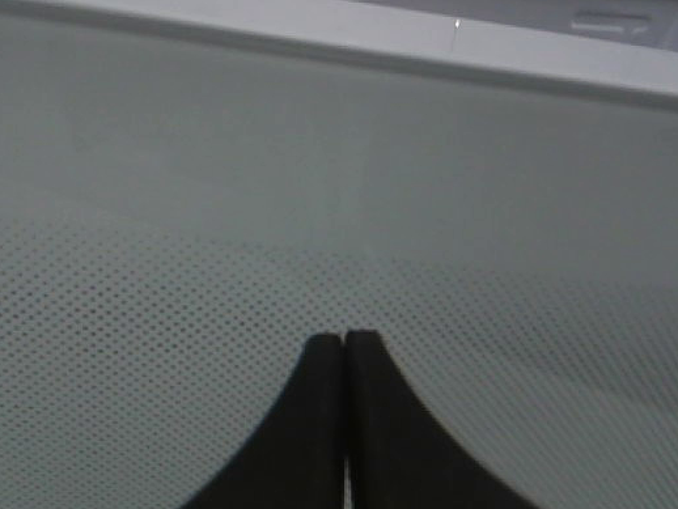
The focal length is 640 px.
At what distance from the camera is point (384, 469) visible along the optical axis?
7.6 centimetres

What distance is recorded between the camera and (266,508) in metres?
0.069

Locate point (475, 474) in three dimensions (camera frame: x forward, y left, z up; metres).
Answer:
(0.075, -0.016, -0.025)

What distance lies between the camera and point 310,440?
84 millimetres

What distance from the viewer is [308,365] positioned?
10.5 cm

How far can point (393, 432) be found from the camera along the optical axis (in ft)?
0.277

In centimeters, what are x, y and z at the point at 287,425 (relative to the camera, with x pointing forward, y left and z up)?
(8.7, 0.7, -2.3)

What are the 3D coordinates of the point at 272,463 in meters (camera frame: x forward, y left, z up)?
(0.078, 0.008, -0.025)

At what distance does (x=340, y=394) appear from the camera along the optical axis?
98 mm

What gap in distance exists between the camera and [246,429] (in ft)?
0.528

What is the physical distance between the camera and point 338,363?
10.5 centimetres

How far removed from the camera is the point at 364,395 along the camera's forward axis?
94 mm
